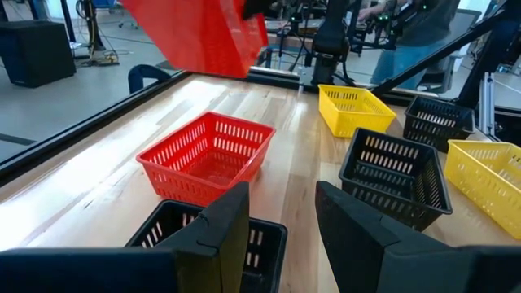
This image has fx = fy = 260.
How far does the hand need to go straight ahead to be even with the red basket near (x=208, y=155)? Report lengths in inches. 10.8 inches
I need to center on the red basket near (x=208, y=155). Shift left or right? left
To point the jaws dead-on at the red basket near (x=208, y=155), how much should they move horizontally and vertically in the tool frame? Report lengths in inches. 3.6 inches to the left; 3.6 inches down
